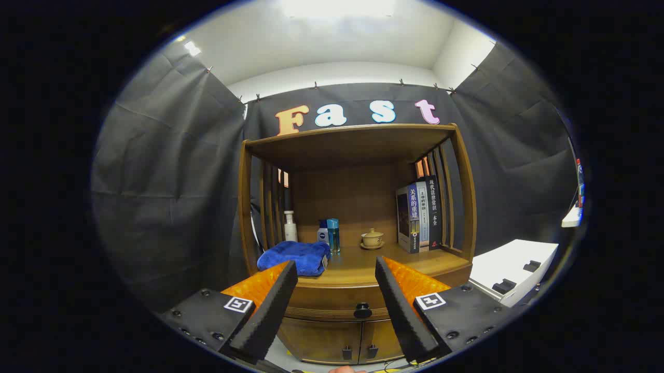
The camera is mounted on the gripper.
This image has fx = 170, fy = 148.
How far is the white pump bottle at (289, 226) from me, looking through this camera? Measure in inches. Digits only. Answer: 23.4
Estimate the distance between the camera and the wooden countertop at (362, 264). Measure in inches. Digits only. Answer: 17.5
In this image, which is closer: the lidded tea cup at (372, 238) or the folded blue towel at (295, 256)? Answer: folded blue towel
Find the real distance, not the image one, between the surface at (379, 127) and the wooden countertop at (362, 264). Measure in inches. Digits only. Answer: 16.8
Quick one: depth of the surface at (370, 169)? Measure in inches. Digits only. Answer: 27.9
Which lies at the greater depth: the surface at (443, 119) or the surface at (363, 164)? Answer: surface at (443, 119)
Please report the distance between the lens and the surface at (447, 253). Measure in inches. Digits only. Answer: 16.1
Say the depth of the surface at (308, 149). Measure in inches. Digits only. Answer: 19.0
